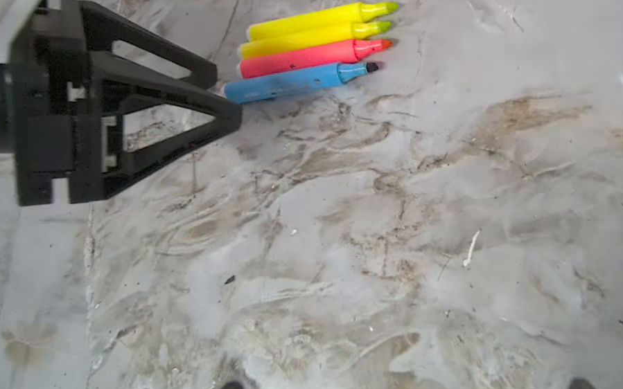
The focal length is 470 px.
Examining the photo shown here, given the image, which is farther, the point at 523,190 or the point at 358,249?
the point at 358,249

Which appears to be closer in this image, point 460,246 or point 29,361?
point 460,246

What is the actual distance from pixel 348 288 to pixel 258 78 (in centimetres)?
15.8

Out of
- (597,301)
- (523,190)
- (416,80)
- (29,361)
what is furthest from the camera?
(29,361)

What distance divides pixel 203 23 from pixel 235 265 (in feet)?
0.716

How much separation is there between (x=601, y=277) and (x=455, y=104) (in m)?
0.119

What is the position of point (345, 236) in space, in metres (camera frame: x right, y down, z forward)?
(0.022, 0.022, 0.275)

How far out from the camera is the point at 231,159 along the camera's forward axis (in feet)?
1.133

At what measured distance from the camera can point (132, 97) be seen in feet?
0.774

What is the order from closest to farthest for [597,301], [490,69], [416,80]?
[597,301], [490,69], [416,80]

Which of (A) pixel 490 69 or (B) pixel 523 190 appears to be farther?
(A) pixel 490 69

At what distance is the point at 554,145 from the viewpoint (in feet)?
0.735

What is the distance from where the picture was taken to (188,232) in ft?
1.121

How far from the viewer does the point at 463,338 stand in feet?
0.724

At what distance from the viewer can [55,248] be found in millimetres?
410

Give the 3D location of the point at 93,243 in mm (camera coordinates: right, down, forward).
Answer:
(-154, 30, 389)

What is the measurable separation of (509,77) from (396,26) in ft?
0.302

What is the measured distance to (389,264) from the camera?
254mm

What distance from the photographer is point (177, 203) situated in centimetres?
35.8

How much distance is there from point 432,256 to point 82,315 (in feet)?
0.823

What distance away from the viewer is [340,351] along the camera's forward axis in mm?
254

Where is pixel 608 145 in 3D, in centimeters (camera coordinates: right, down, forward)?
(14.9, -2.2, 20.9)

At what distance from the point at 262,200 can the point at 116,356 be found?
128mm
